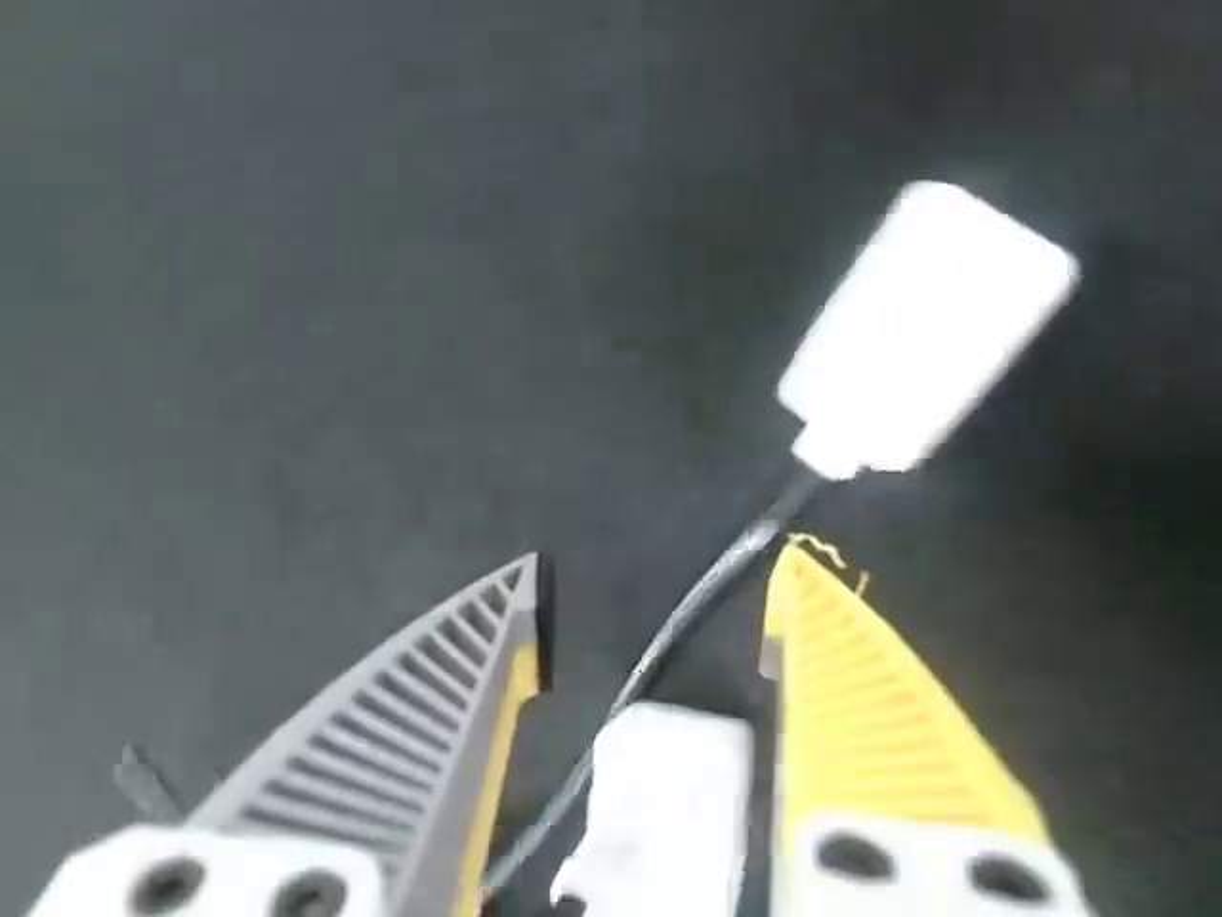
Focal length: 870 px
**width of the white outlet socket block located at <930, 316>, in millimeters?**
roughly 39 mm

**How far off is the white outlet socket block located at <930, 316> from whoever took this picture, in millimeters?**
Approximately 184 mm.

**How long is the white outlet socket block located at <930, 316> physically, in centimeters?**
Roughly 6.5 cm at its longest.

